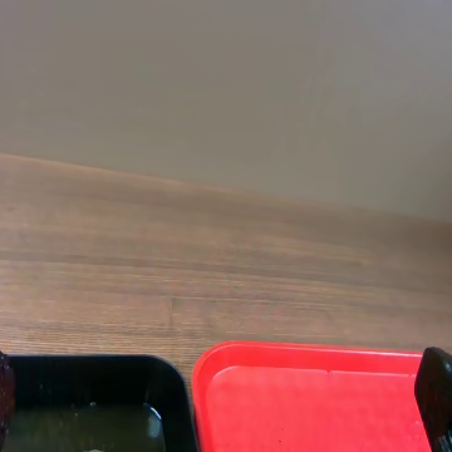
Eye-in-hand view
Input: Where does the black tray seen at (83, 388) sit, left or right, with respect to the gripper?
Output: Left
Input: Depth estimate for the black tray, please.
Output: ~260 millimetres
Input: From the end effector's own viewpoint, up or down to point at the black tray?
Output: Down
